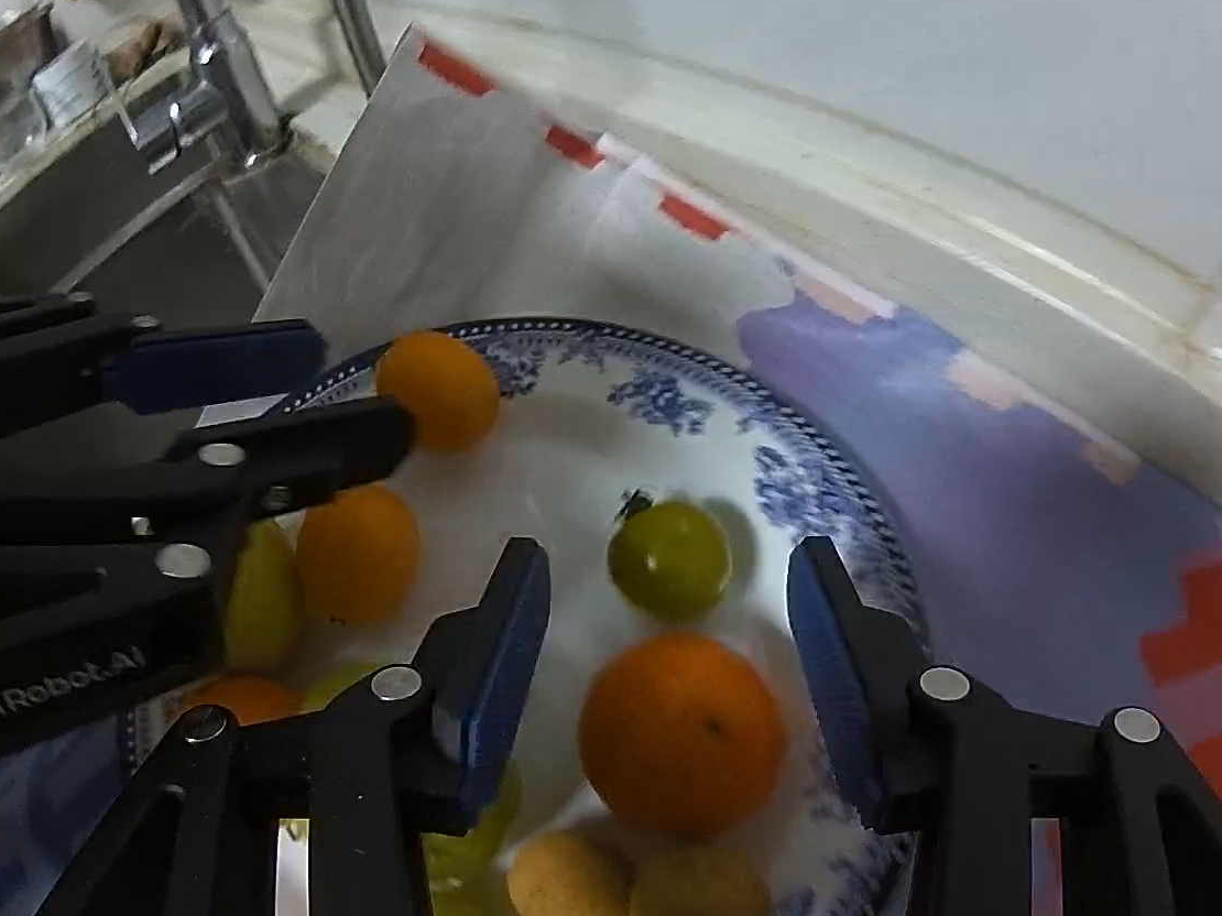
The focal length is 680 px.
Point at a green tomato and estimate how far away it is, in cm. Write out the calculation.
Pixel: (667, 551)
Edge pixels: (615, 534), (728, 583)
Size in the image = sqrt((728 - 615)**2 + (583 - 534)**2) = 123 px
Real size ~ 2.8 cm
Distance from the camera = focal length * real size / size in the image = 680 * 2.8 / 123 = 15.5 cm
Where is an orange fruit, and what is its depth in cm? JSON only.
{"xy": [679, 724], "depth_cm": 11.1}
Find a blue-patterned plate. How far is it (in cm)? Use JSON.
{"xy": [606, 412], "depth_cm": 19.3}
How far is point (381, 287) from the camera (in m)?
0.204
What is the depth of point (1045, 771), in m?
0.062
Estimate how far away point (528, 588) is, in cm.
10.1
